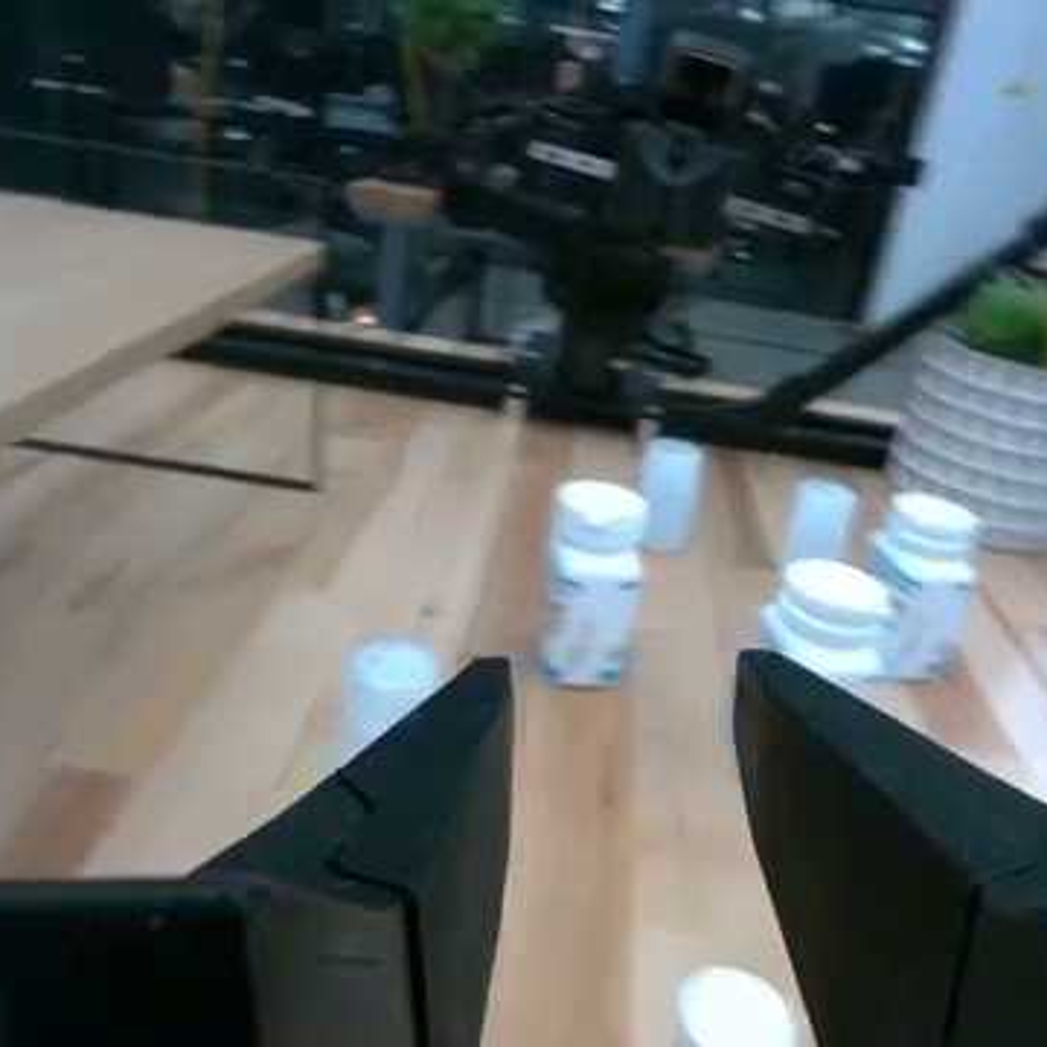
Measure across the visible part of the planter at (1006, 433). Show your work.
True span: about 12.0 cm
Endpoints: (982, 539), (1023, 364)
Span in pixels = sqrt((1023 - 982)^2 + (539 - 364)^2) = 180 px
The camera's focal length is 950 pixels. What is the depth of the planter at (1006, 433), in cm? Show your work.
Distance = focal length * true span / span in pixels = 950 * 12.0 / 180 = 63.3 cm
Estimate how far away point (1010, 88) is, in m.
3.665
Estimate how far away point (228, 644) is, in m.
0.421
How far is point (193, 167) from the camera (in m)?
3.920
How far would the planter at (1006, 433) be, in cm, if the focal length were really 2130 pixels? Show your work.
Distance = focal length * true span / span in pixels = 2130 * 12.0 / 180 = 142.0 cm
